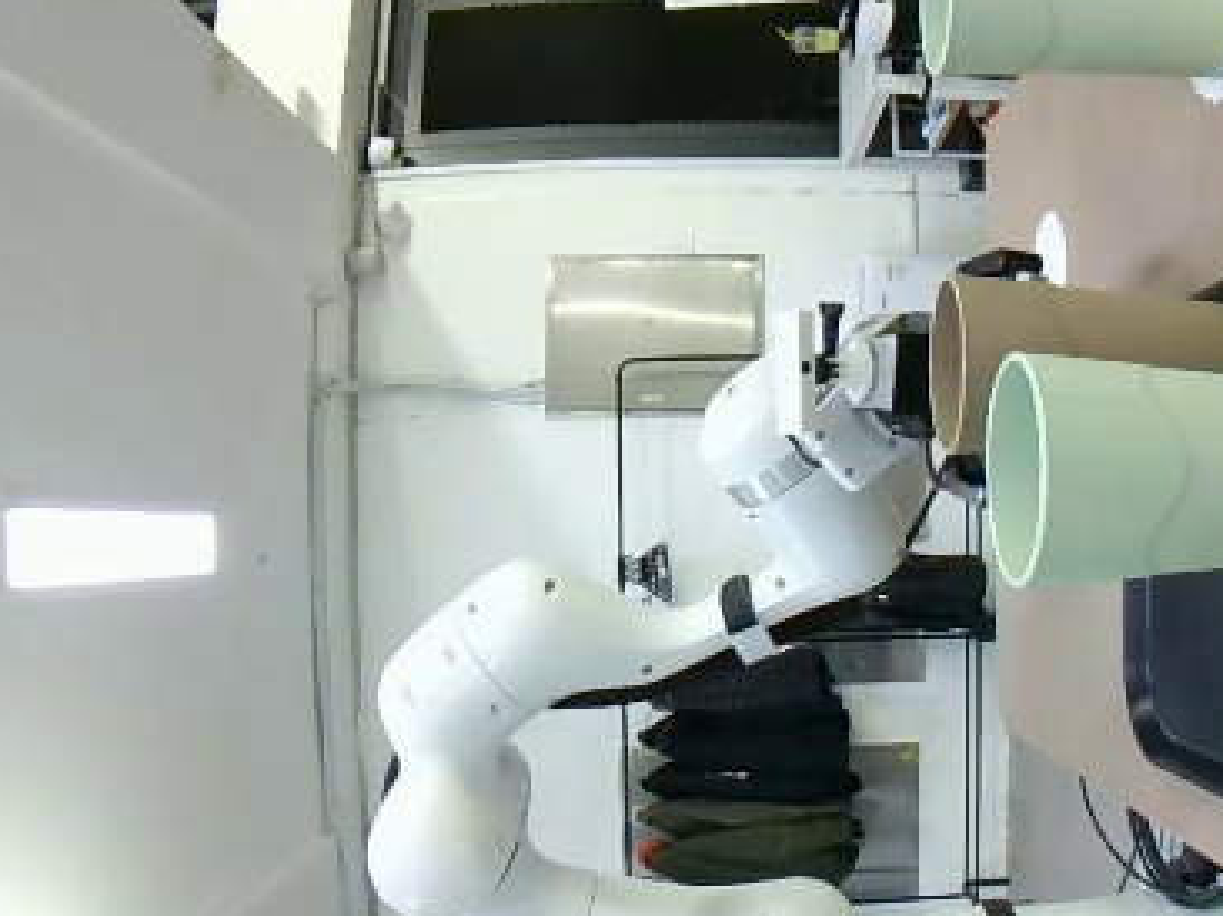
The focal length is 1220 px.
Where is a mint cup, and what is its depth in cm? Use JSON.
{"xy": [1131, 469], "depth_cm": 39.8}
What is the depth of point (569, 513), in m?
4.53
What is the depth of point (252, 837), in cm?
355.7
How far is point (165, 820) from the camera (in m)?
2.97
